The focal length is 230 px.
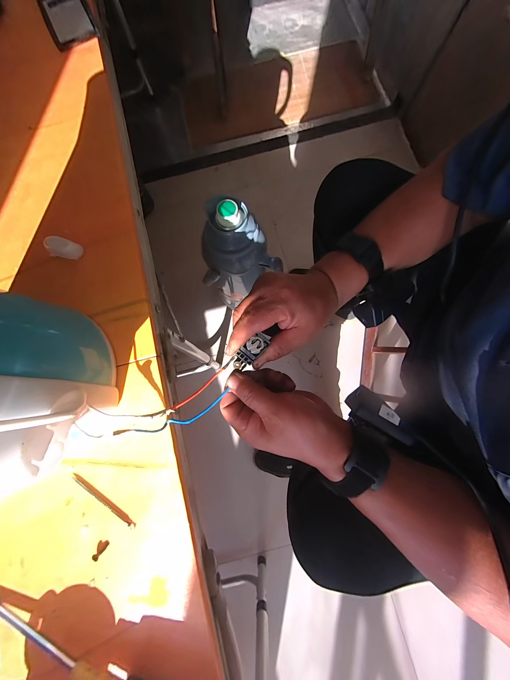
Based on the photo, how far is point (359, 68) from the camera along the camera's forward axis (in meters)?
0.94

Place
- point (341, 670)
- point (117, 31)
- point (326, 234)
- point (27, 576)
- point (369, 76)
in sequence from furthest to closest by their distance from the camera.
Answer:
point (369, 76) → point (117, 31) → point (341, 670) → point (326, 234) → point (27, 576)

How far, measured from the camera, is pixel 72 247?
25.4 cm

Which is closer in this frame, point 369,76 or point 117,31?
point 117,31

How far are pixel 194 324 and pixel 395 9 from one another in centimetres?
124.3

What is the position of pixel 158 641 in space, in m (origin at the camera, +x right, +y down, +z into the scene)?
(-0.082, 0.255, 0.196)

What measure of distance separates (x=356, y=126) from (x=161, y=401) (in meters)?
1.23

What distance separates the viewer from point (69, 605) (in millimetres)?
203

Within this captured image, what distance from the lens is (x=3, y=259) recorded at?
267mm

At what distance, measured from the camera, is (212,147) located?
0.92m

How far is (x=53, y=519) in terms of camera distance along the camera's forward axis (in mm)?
215

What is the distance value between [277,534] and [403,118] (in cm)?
157.0

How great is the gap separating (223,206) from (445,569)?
21.23 inches

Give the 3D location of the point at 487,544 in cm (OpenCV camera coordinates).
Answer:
(19.9, 17.5, 19.8)

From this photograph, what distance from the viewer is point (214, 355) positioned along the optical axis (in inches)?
30.50

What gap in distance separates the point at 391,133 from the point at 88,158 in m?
1.11

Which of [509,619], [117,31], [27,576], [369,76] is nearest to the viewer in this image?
[509,619]

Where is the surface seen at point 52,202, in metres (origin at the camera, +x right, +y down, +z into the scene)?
(-0.247, -0.168, 0.283)

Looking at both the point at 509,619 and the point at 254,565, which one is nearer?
the point at 509,619

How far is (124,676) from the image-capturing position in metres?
0.19

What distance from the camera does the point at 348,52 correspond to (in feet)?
3.16

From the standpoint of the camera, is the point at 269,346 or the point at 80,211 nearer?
the point at 269,346

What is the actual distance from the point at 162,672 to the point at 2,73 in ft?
2.41
